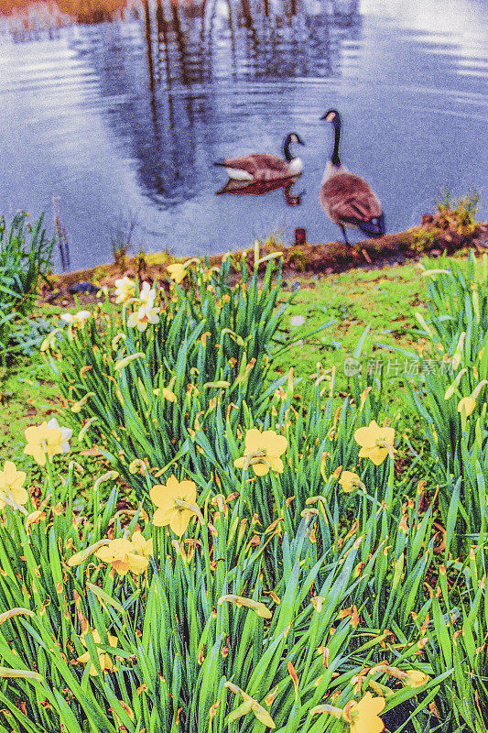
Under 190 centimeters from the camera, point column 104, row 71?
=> nope
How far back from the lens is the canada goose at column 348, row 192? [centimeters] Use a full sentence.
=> Seen from the camera, the canada goose at column 348, row 192 lies at a depth of 415.6 centimeters.
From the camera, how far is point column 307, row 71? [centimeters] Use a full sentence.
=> Relative to the camera, point column 307, row 71 sits at a depth of 427.1 centimeters.
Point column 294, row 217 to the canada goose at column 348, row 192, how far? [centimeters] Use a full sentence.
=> The distance of point column 294, row 217 from the canada goose at column 348, row 192 is about 34.8 centimeters.
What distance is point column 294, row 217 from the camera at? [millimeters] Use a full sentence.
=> From where the picture was taken, point column 294, row 217 is about 4335 millimeters away.
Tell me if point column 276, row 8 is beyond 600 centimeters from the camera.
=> nope
